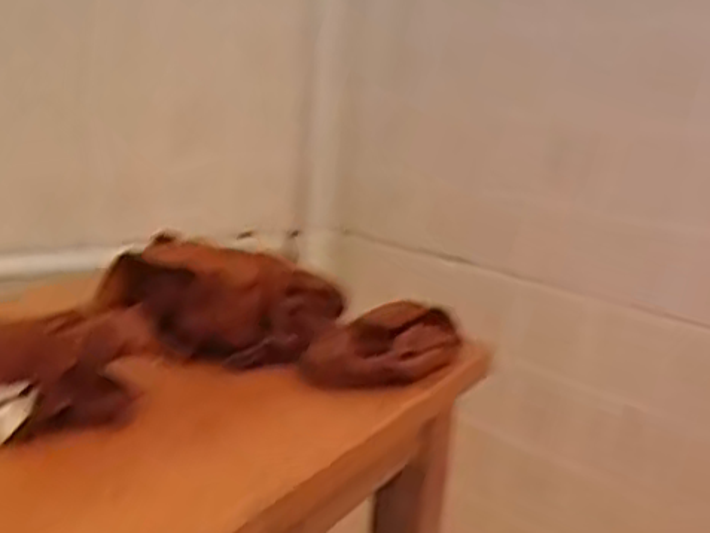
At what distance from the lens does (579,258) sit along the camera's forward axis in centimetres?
76.9

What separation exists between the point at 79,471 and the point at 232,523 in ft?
0.20

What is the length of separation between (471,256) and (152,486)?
58.3 cm

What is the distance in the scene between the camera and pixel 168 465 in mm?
335

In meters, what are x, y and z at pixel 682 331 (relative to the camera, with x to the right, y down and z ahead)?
(0.255, 0.050, 0.713)

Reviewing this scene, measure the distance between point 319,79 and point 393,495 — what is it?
0.57 m

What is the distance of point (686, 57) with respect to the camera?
74.1cm

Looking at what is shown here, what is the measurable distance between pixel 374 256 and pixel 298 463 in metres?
0.61

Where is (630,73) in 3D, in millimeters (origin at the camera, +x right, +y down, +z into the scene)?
(242, -169, 803)

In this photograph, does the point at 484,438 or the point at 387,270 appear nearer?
the point at 484,438

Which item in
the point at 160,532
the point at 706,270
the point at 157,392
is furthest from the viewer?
the point at 706,270

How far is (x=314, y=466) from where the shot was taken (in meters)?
0.34

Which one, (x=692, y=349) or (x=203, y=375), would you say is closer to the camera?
(x=203, y=375)

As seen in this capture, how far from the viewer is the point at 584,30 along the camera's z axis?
0.78 m

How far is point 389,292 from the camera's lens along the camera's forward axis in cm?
94.1

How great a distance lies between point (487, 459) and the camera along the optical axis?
0.84 metres

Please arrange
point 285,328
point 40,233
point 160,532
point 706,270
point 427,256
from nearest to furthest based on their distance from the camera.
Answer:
1. point 160,532
2. point 285,328
3. point 706,270
4. point 40,233
5. point 427,256

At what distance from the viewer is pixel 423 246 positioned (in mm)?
906

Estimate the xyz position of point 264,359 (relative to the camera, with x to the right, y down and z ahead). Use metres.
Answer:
(-0.044, 0.045, 0.439)

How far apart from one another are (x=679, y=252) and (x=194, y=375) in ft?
1.46

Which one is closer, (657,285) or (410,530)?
(410,530)

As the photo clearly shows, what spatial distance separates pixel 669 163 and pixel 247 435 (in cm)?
45.8

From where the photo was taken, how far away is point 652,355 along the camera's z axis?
0.73 m
